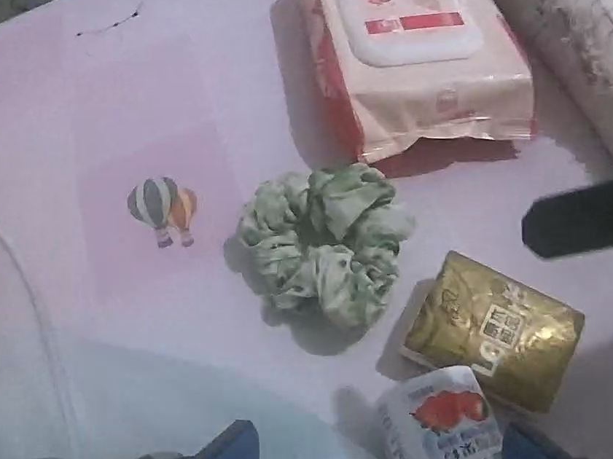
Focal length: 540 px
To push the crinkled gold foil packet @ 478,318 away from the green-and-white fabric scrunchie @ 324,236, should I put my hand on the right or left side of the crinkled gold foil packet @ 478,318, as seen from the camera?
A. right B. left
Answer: B.
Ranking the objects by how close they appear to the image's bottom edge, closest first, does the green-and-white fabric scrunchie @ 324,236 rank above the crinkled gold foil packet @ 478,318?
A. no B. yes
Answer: A.
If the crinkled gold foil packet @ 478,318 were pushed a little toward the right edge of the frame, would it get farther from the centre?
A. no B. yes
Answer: B.
